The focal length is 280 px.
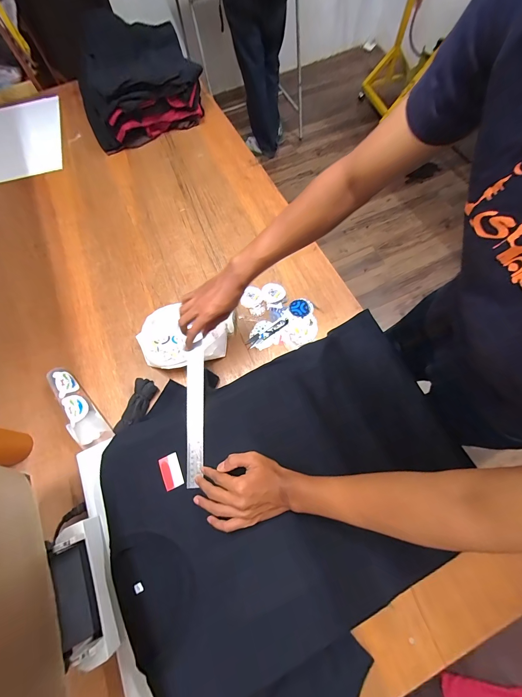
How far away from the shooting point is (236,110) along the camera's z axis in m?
2.204

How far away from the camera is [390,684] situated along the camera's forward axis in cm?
45.0

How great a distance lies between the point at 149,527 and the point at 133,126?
1.105 m

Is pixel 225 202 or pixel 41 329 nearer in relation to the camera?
pixel 41 329

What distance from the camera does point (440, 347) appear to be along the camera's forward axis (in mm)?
511

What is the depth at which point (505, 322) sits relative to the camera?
300mm

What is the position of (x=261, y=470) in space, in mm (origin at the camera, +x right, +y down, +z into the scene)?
(1, 189, 442)

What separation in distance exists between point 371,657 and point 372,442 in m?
0.343

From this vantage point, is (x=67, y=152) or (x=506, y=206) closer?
(x=506, y=206)

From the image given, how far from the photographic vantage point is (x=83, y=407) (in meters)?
0.596

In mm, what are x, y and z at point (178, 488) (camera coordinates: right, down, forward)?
(-141, 240, 487)

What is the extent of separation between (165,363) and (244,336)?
0.195 metres

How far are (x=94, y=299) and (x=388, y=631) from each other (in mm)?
944

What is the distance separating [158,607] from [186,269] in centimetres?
69.5

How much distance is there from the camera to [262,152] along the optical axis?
2.059 meters

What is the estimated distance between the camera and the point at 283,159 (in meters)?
2.049

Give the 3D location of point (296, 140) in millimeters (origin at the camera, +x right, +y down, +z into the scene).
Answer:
(274, -1582, 2164)

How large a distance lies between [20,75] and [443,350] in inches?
65.55

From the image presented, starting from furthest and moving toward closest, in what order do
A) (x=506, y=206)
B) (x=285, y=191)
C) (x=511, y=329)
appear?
(x=285, y=191), (x=511, y=329), (x=506, y=206)

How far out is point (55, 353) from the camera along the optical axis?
0.691m

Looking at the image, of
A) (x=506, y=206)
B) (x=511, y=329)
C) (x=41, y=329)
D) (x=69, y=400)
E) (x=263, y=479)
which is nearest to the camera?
(x=506, y=206)

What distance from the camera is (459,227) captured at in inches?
69.35

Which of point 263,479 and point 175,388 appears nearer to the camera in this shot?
point 263,479
